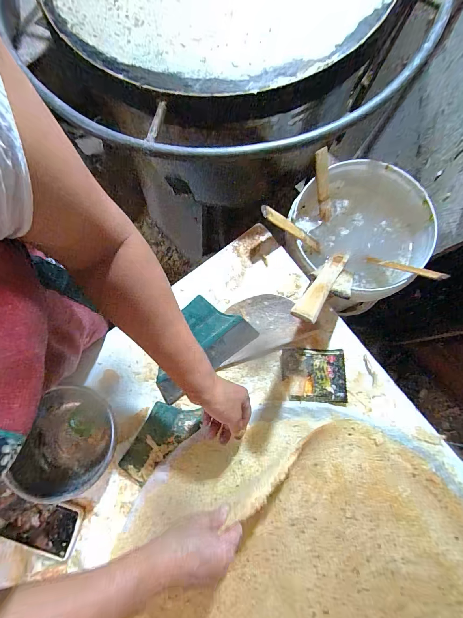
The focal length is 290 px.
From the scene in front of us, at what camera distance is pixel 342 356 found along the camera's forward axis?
529mm

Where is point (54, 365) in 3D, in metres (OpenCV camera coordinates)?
(-0.223, 0.071, 0.370)

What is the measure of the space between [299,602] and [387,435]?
0.282 metres

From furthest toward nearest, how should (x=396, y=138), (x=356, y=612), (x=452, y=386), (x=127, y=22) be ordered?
(x=452, y=386)
(x=396, y=138)
(x=127, y=22)
(x=356, y=612)

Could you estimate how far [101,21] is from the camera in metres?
0.499

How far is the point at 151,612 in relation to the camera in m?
0.442

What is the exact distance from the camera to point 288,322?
534 mm

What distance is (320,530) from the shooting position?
1.505ft

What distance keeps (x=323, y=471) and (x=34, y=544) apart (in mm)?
482

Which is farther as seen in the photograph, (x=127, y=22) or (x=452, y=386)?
(x=452, y=386)

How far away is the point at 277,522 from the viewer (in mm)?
463

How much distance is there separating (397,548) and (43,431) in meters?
0.602

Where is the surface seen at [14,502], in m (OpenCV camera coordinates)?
(-0.354, 0.315, 0.478)

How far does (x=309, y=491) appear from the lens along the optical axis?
47.2cm

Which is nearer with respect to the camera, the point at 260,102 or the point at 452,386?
the point at 260,102

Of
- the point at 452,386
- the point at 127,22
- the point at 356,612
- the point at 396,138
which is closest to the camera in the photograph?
the point at 356,612

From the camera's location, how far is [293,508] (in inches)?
18.39

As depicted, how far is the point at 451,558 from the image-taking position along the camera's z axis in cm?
44.3

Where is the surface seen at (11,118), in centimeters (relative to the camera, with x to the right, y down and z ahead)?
(-11.4, -9.8, 15.2)

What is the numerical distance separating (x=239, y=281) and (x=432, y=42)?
52.3 centimetres

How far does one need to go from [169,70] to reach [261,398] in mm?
559

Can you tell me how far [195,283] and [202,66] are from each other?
350 mm

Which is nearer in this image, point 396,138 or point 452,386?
point 396,138
